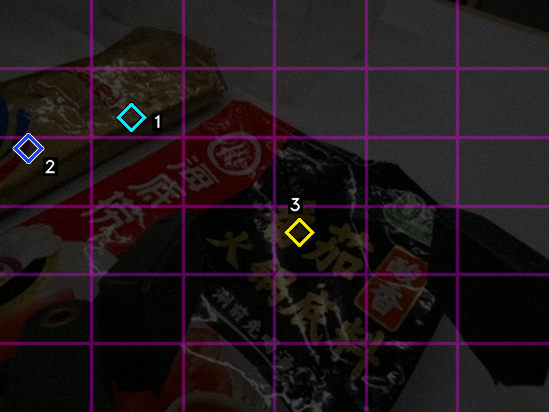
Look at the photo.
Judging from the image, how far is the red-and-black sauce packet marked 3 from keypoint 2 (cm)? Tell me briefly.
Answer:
Looks like 13.7 cm.
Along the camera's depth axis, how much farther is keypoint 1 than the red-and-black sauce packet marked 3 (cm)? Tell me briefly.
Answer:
Roughly 5.0 cm farther from the camera.
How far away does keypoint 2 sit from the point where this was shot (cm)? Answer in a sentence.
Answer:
Its depth is about 18.2 cm.
